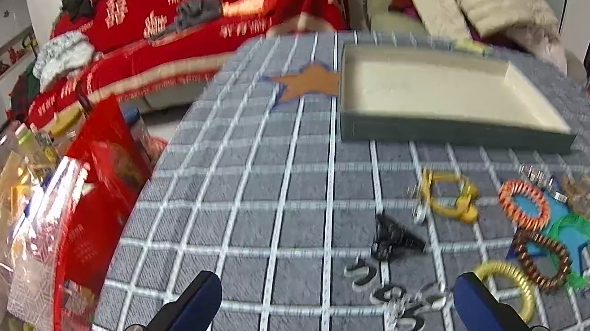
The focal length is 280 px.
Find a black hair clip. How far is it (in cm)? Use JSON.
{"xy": [391, 236], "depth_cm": 18.4}
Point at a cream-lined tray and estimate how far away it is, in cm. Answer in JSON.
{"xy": [426, 95], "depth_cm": 32.9}
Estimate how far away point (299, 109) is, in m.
0.32
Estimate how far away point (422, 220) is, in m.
0.21
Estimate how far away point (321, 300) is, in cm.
17.0
